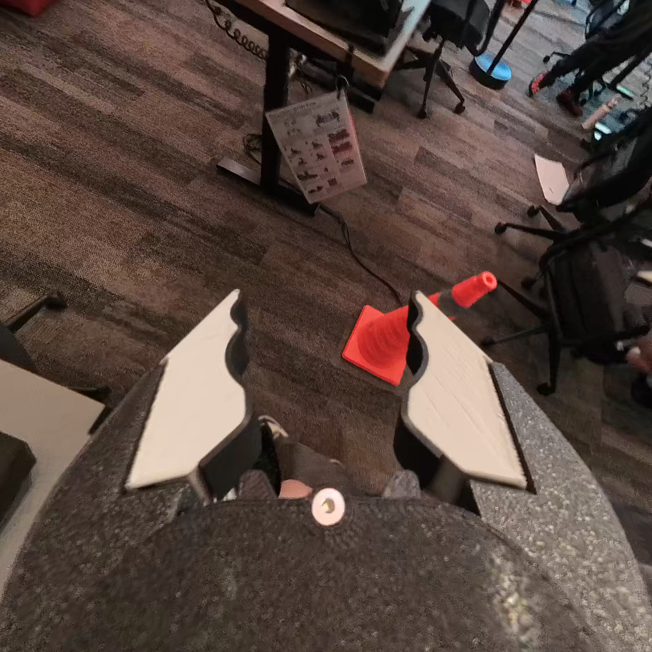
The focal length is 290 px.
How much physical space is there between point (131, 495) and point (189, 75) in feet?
7.733

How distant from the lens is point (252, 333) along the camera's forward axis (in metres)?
1.284

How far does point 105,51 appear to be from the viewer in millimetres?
1599

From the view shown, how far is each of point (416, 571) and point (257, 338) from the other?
1280 mm

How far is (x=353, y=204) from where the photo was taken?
1670 mm

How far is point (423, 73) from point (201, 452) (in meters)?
3.165

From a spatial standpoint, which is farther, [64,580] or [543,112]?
[543,112]

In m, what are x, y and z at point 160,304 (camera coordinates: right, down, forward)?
(-0.700, -0.092, 1.232)

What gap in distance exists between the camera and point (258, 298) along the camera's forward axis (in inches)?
52.94

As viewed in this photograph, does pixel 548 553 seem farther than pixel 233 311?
No

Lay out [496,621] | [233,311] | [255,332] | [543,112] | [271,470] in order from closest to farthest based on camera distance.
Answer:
[496,621] → [233,311] → [271,470] → [255,332] → [543,112]

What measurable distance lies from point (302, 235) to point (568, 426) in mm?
1718

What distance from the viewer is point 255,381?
1222mm

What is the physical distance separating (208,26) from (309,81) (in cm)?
73.5

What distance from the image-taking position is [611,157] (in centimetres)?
145.9

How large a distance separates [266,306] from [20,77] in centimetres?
167.6

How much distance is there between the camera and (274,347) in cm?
128.8

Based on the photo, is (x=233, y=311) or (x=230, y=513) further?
(x=233, y=311)

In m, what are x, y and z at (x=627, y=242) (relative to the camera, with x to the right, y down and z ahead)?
(0.313, -0.087, 0.294)

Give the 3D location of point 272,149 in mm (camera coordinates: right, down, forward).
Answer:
(-245, -801, 1297)

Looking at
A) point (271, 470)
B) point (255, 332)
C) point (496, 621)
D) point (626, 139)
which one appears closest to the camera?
point (496, 621)

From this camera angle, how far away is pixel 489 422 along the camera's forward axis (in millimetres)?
71

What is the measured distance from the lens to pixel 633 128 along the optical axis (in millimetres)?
2517
